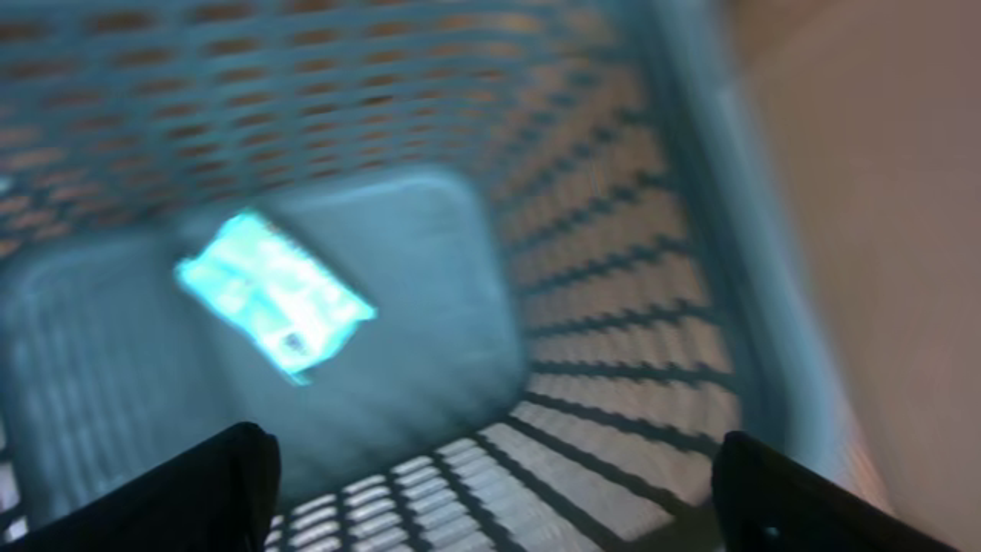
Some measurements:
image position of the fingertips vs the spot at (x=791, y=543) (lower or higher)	higher
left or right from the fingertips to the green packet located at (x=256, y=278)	left
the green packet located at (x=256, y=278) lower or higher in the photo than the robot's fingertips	higher
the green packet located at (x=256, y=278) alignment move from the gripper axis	16.6 cm to the left, 8.3 cm down
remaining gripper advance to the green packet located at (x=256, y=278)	24.3 cm
